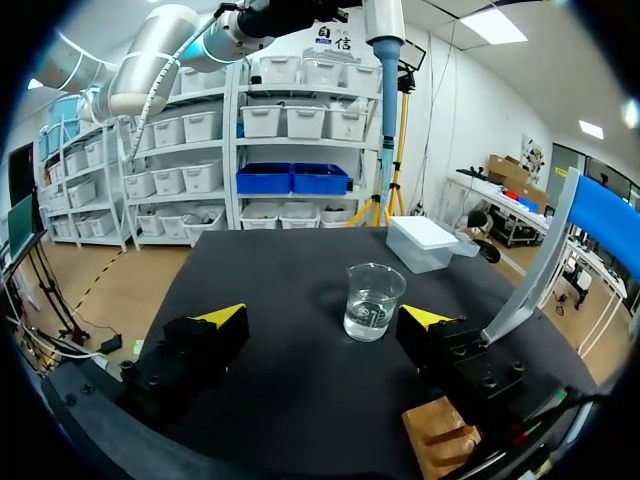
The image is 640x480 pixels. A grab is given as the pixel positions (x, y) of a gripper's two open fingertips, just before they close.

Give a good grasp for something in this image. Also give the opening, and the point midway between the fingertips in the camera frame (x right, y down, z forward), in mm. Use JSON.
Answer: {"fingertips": [[335, 289], [406, 307]], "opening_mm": 90, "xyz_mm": [55, 79, 239]}

